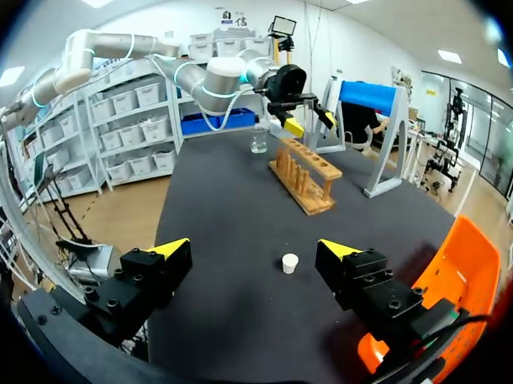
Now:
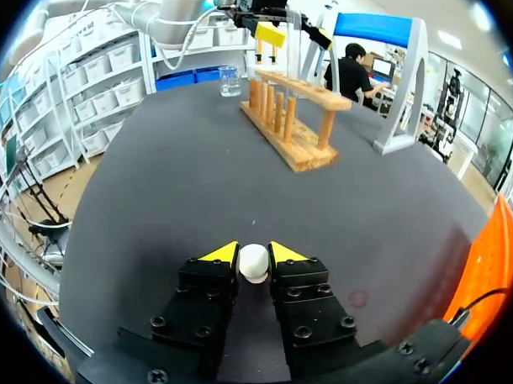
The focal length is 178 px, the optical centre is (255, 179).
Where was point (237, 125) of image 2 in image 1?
[269, 182]
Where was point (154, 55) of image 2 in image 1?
[179, 96]
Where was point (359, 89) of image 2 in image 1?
[368, 126]
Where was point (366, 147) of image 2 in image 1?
[358, 193]
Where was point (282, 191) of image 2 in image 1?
[300, 227]
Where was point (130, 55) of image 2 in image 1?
[157, 93]
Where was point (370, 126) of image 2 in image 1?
[365, 175]
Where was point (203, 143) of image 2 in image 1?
[248, 196]
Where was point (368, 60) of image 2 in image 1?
hidden
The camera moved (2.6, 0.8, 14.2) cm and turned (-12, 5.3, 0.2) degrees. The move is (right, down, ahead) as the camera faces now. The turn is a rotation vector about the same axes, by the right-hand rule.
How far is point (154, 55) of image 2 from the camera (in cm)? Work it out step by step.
Match in image 1: (179, 96)
Lens distortion: too large to triangulate
Estimated depth ~ 124.8 cm
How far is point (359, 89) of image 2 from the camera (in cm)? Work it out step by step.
Match in image 1: (368, 126)
Lens distortion: too large to triangulate
Estimated depth ~ 143.8 cm
